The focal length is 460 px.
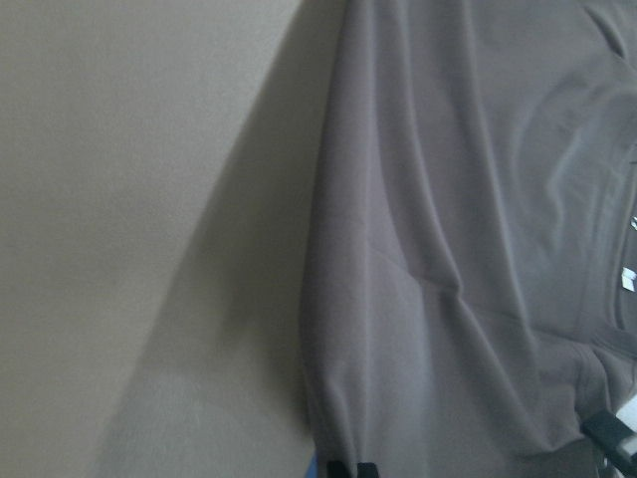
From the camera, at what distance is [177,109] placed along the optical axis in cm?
21.0

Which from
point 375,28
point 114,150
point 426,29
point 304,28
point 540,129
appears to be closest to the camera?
point 114,150

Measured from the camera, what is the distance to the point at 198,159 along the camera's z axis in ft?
0.71

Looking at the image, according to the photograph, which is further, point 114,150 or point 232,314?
point 232,314

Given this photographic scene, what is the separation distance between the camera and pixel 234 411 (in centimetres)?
22.6

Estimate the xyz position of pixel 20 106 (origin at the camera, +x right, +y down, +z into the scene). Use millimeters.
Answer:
(-115, -52, 178)

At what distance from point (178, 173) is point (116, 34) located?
63mm

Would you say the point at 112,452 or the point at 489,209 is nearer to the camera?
the point at 112,452

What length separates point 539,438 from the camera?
0.965ft

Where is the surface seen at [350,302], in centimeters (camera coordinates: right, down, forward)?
(1.3, 2.5, 18.8)

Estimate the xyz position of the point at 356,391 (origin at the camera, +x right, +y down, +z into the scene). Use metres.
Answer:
(0.015, 0.058, 0.178)

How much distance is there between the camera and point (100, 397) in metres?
0.19

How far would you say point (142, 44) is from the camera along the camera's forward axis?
202 mm

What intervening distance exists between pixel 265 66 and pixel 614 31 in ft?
1.14

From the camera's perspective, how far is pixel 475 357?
278mm

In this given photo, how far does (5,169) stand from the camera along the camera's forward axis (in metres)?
0.18

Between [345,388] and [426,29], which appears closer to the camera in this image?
[345,388]

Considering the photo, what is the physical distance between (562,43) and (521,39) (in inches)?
1.97

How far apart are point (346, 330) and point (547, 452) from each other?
205mm

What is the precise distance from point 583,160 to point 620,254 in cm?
10.2

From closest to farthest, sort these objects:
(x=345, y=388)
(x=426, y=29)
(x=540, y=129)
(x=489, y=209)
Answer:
(x=345, y=388) < (x=426, y=29) < (x=489, y=209) < (x=540, y=129)

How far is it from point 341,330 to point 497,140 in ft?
0.67

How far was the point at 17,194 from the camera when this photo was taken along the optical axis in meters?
0.18
